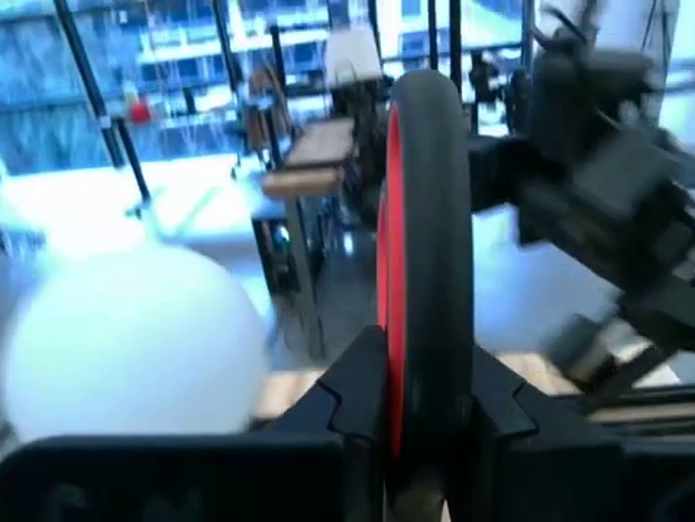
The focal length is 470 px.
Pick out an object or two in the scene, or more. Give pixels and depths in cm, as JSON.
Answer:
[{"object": "red-handled scissors", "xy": [419, 261], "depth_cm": 6.7}]

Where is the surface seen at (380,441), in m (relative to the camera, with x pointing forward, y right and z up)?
(0.069, 0.005, -0.027)

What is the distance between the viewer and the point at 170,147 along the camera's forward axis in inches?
182.83

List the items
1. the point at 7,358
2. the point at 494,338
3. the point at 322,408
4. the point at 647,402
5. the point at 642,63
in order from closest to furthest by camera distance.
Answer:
the point at 322,408
the point at 642,63
the point at 7,358
the point at 647,402
the point at 494,338

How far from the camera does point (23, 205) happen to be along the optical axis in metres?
4.640

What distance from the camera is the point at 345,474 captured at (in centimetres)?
3.9

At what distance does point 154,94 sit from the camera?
450.8 centimetres

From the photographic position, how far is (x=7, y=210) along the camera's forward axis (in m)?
4.502

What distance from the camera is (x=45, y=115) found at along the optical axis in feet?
15.185

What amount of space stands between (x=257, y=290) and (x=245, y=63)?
262.4 cm

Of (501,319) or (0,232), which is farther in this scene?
(0,232)

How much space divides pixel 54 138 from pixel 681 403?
547.4 centimetres

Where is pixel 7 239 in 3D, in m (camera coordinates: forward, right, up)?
(3.834, -2.710, 0.167)

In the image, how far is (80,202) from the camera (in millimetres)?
4601

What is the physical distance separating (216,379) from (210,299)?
2.41 inches

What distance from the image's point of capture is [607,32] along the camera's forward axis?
4390mm

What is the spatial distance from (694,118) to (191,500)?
5.182 metres

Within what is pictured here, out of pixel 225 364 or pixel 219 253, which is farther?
pixel 219 253
